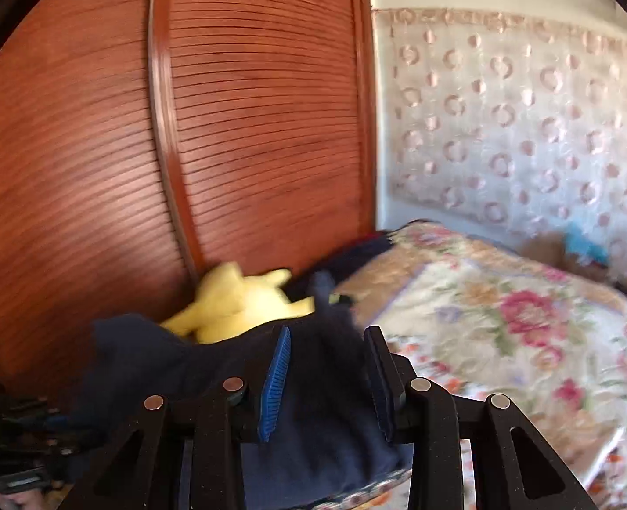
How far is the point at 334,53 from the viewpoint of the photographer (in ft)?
2.516

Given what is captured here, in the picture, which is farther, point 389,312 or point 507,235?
point 507,235

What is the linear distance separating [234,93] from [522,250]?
5.577 ft

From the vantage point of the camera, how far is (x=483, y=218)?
1.478 metres

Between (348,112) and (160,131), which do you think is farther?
(348,112)

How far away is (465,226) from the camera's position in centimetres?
159.3

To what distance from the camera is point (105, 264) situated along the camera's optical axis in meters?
0.498

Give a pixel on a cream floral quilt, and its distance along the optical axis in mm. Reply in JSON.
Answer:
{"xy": [526, 317], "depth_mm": 609}

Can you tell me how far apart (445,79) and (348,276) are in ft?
4.608

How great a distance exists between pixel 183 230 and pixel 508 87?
1695mm

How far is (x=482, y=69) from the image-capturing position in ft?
3.536

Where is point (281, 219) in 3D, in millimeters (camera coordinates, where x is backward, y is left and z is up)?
(-833, 97, 107)

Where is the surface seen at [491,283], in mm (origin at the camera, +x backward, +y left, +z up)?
(-770, -587, -90)

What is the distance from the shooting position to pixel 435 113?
1428mm

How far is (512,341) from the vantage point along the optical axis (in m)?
0.552

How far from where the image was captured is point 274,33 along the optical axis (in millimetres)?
594

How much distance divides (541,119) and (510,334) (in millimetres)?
1257
